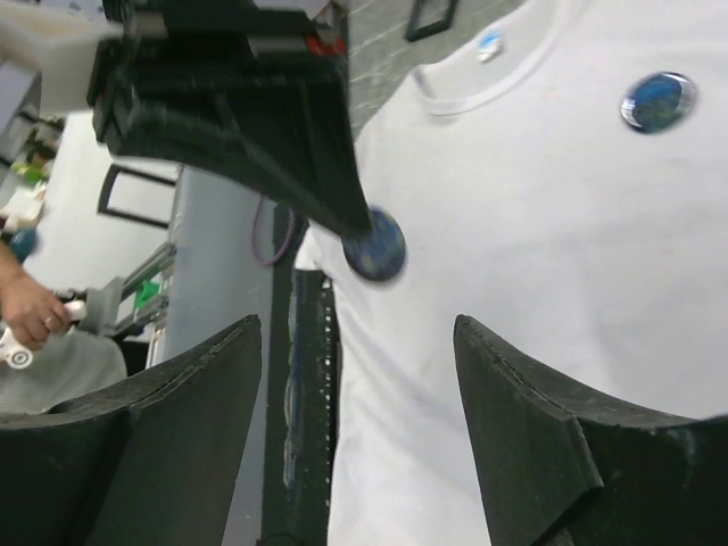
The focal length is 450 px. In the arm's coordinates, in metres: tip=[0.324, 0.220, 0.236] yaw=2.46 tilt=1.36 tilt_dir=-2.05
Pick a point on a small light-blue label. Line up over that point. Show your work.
Small light-blue label: pixel (489, 43)
Spot straight below the gripper: (597, 393)
Error right in the image ≈ -0.039 m
Error up in the image ≈ 0.348 m
Image right, in the arm's axes = (cos(yaw), sin(yaw)) = (cos(2.46), sin(2.46)) = (-0.777, 0.630)
Image up, in the arm's axes = (-sin(yaw), cos(yaw)) = (-0.630, -0.777)
Move = error right × image right + error up × image up = -0.039 × (-0.777, 0.630) + 0.348 × (-0.630, -0.777) = (-0.189, -0.295) m
Goal = tip + move = (0.324, 0.220) + (-0.189, -0.295) = (0.135, -0.075) m
Distance to move = √((-0.189)² + (-0.295)²) = 0.350 m
Lined up already (within 0.02 m)? 0.350 ≥ 0.02, so no
